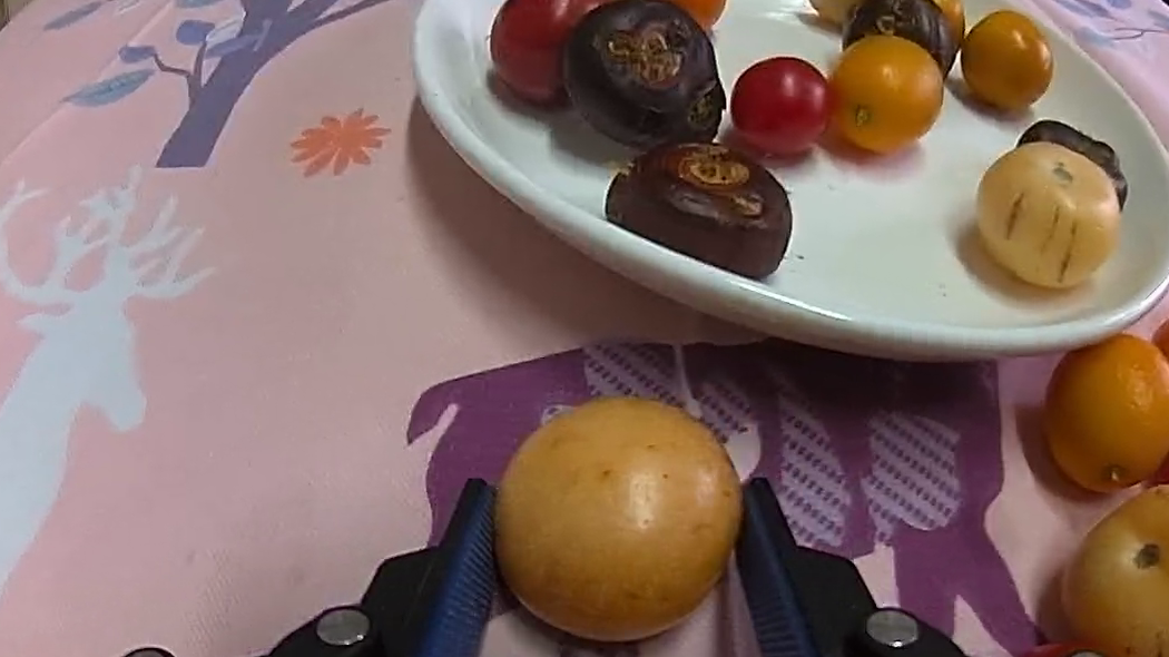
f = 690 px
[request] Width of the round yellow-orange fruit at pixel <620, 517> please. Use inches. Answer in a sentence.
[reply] For the round yellow-orange fruit at pixel <620, 517>, the width is 1.6 inches.
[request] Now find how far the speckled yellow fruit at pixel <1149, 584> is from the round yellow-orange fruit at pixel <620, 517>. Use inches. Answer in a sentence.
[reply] The vector from the round yellow-orange fruit at pixel <620, 517> to the speckled yellow fruit at pixel <1149, 584> has a length of 4.0 inches.
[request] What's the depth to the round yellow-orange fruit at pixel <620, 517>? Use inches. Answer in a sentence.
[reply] In this image, the depth of the round yellow-orange fruit at pixel <620, 517> is roughly 4.0 inches.
